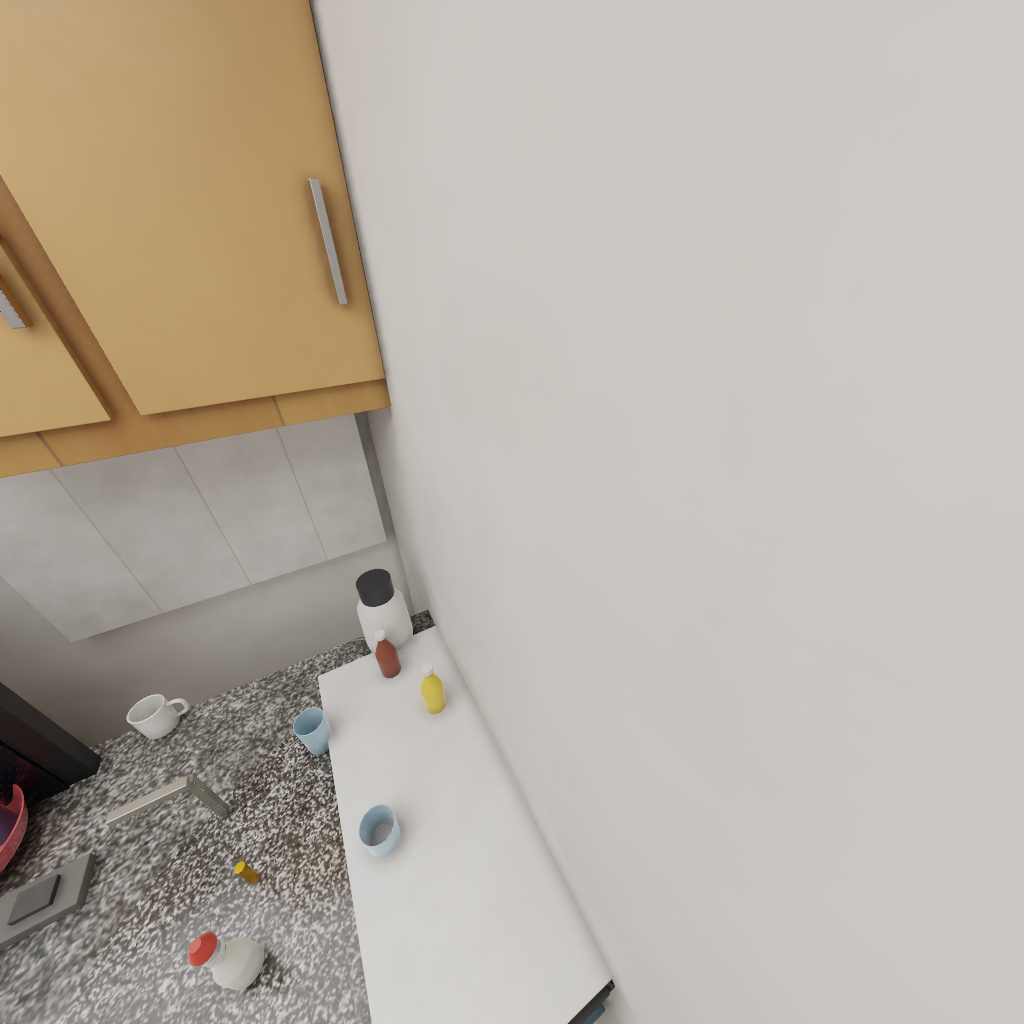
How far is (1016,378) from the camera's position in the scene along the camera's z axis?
0.365 feet

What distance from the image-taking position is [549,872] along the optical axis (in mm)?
780

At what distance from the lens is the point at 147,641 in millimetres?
1307

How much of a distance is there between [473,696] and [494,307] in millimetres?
1026

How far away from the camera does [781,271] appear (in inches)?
6.04

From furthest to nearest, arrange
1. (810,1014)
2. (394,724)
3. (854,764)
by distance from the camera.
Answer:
(394,724) > (810,1014) > (854,764)

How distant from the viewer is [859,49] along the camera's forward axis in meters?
0.119

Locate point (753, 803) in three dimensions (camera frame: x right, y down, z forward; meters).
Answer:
(0.159, 0.192, 0.253)

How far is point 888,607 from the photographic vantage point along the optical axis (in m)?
0.155

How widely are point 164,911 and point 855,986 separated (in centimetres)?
116.9

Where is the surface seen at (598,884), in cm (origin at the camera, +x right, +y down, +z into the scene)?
(13.4, 57.5, 59.1)

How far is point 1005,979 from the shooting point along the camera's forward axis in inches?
6.20

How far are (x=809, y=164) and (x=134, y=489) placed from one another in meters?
1.458

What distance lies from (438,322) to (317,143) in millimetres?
436

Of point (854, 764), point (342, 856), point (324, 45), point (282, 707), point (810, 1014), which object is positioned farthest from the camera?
point (282, 707)

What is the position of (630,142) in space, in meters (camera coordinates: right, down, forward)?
(0.060, -0.186, 0.193)

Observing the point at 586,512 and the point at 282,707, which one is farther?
the point at 282,707

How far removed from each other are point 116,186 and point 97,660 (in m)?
1.433

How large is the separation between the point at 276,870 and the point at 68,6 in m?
1.415

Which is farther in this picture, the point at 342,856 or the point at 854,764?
the point at 342,856

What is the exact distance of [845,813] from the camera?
19.8cm

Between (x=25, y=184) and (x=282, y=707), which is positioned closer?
(x=25, y=184)

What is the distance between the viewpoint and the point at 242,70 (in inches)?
21.57
